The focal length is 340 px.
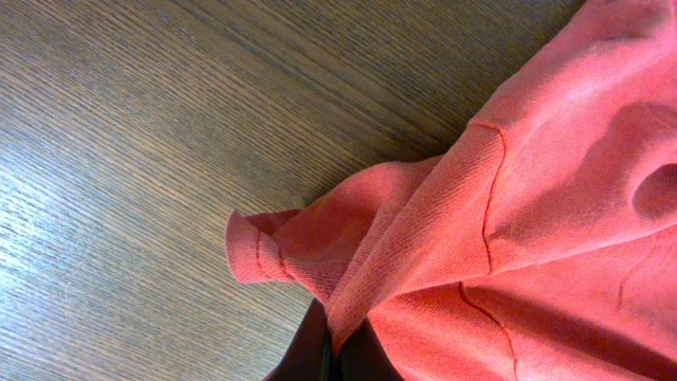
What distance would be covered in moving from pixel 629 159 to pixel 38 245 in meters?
0.295

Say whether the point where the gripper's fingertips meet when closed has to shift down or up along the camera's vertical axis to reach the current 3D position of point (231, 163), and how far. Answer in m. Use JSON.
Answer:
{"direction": "up", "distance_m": 0.047}

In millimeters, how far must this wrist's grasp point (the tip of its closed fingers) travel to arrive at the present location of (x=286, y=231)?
74

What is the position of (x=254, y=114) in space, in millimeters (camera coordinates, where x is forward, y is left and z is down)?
(166, 41, -37)

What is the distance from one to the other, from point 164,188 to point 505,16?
19.2cm

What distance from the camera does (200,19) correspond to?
158 mm

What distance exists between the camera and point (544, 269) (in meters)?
0.183

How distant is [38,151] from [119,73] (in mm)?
51

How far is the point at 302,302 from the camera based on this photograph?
18.0 centimetres

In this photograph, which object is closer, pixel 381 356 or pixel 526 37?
pixel 381 356

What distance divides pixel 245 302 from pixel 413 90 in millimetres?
138

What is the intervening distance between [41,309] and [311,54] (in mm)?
179

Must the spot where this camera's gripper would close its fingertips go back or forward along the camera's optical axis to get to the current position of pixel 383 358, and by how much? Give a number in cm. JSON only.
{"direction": "back", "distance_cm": 3.4}

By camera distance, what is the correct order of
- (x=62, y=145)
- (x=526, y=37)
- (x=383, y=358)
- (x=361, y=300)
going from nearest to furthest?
(x=383, y=358) < (x=361, y=300) < (x=62, y=145) < (x=526, y=37)

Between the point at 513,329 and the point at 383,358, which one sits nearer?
the point at 383,358

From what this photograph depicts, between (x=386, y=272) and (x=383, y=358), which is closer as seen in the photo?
(x=383, y=358)

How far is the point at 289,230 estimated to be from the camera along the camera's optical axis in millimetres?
163

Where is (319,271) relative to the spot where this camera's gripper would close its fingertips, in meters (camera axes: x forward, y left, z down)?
(0.049, 0.007, 0.000)

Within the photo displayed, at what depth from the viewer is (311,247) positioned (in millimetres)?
158

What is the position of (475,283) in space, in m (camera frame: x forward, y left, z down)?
(0.177, -0.070, 0.047)

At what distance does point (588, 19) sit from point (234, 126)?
0.614ft

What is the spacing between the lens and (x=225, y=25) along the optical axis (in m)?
0.160

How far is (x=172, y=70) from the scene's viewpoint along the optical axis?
159 millimetres

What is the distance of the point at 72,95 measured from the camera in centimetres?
15.5

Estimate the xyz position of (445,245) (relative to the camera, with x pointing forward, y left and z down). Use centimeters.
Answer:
(16.3, -5.0, 2.5)

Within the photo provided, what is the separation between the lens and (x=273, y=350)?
181mm

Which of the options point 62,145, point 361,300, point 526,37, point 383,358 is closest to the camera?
point 383,358
